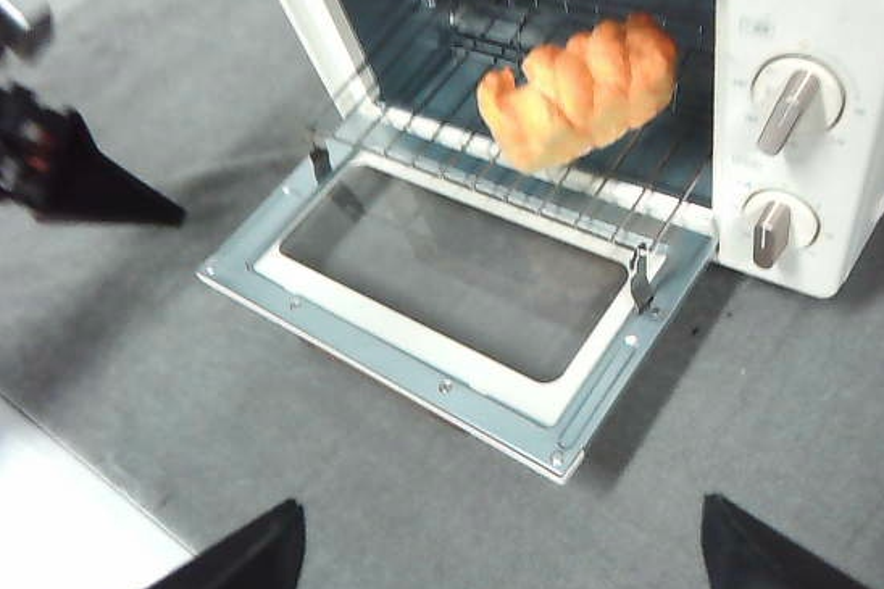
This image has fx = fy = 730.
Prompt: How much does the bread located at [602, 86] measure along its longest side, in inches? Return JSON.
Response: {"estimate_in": 4.0}

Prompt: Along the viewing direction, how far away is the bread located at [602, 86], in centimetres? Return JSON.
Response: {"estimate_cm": 36.7}

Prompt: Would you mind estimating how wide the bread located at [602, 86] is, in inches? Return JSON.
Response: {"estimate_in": 2.1}

